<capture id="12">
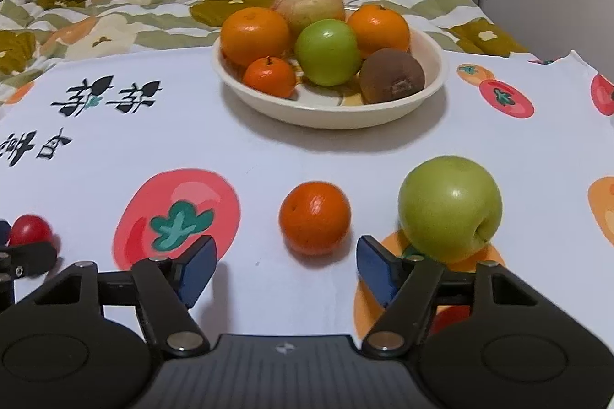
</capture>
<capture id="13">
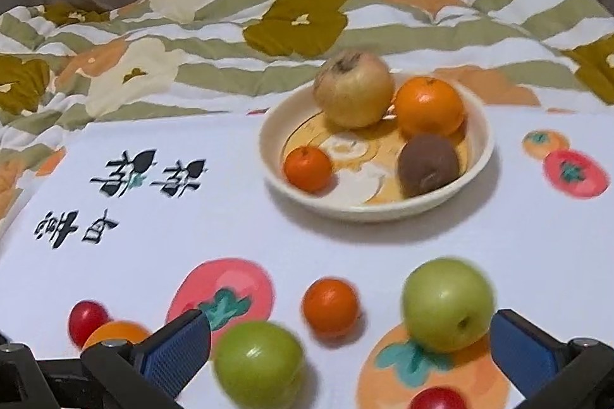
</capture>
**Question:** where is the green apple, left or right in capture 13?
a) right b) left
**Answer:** a) right

